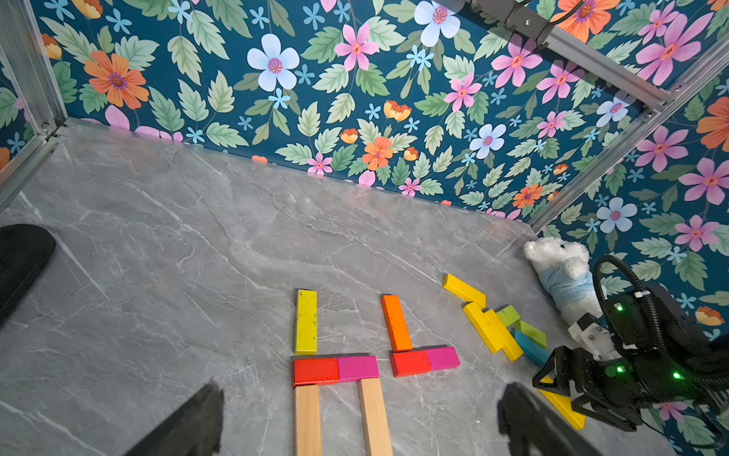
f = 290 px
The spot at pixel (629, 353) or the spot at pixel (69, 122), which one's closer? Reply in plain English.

Comparing how far the spot at pixel (69, 122) and the spot at pixel (629, 353) are from the camera, the nearer is the spot at pixel (629, 353).

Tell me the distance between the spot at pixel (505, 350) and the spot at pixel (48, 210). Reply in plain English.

The estimated distance from the spot at pixel (48, 210) to the spot at pixel (505, 350) is 74.7 cm.

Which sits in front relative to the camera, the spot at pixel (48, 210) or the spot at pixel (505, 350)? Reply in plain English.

In the comparison between the spot at pixel (48, 210) and the spot at pixel (505, 350), the closer to the camera is the spot at pixel (48, 210).

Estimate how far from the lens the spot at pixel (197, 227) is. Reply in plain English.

The spot at pixel (197, 227) sits 46.3 cm from the camera.

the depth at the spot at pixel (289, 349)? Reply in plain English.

In camera coordinates, the spot at pixel (289, 349) has a depth of 39.5 cm.

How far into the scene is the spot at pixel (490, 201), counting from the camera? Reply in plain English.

The depth of the spot at pixel (490, 201) is 82.8 cm.

